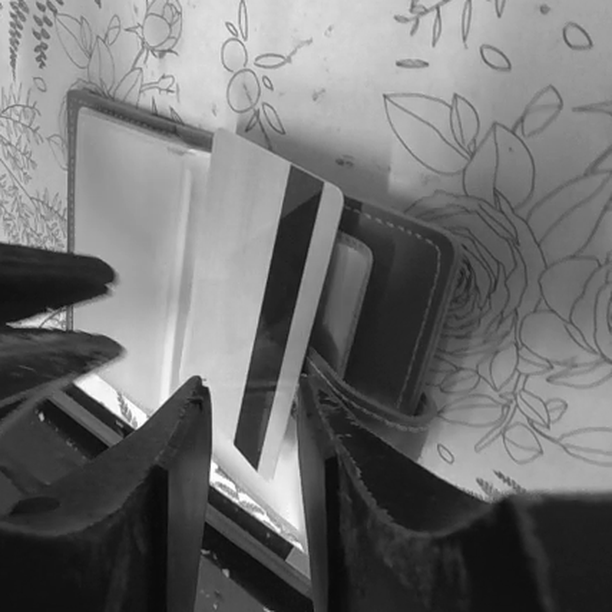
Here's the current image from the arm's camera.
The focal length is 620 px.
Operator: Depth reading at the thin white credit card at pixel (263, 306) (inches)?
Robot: 6.5 inches.
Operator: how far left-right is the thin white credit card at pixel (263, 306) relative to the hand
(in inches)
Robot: Right by 0.1 inches.
